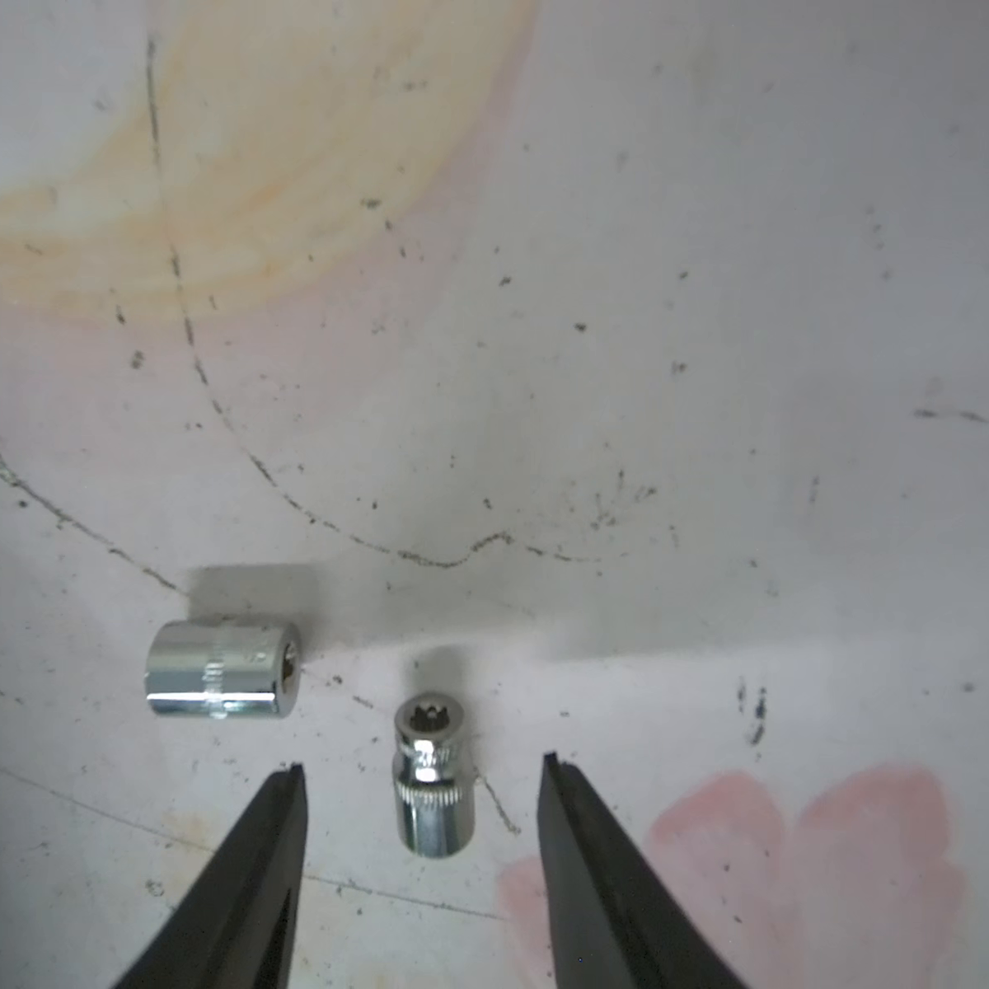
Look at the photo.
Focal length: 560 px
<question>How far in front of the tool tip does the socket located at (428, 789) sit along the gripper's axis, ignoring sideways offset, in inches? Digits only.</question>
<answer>0.4</answer>
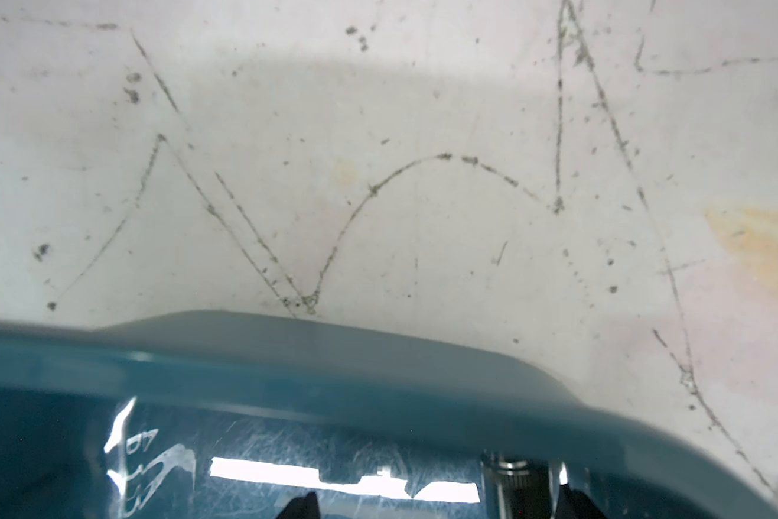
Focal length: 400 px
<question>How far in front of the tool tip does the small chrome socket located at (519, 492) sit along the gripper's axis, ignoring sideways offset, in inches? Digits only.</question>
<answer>0.2</answer>
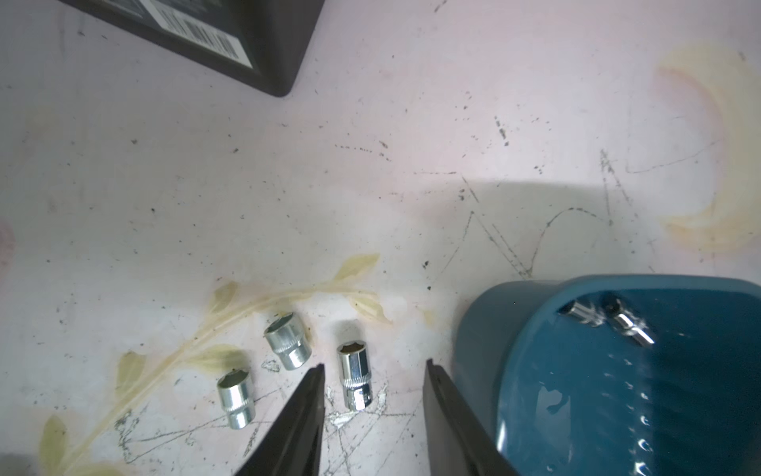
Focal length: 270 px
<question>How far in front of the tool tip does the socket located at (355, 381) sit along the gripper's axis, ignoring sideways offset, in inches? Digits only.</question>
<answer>1.2</answer>
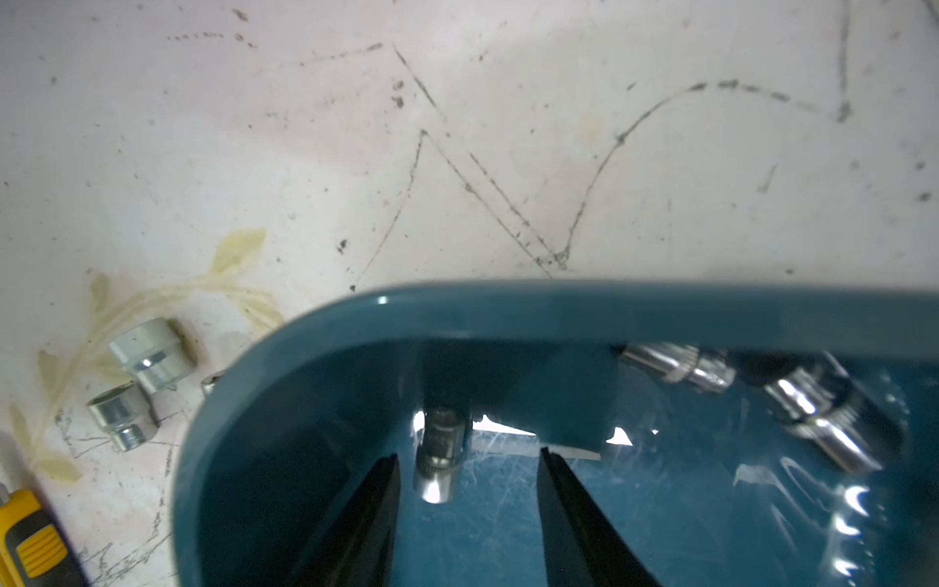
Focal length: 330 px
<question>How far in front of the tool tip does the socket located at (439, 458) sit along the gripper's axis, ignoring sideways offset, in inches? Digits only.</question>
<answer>0.5</answer>
